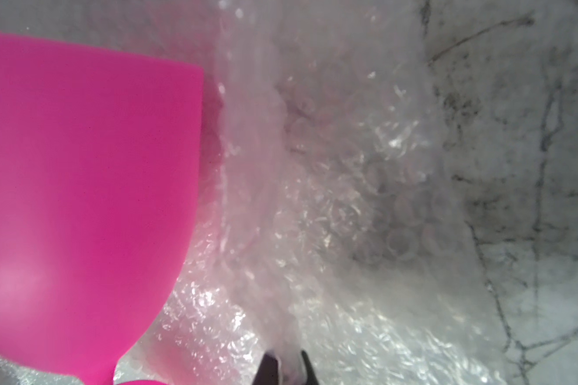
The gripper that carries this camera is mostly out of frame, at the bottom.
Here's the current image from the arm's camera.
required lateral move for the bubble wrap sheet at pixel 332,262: right
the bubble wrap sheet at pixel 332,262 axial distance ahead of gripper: 3.2 cm
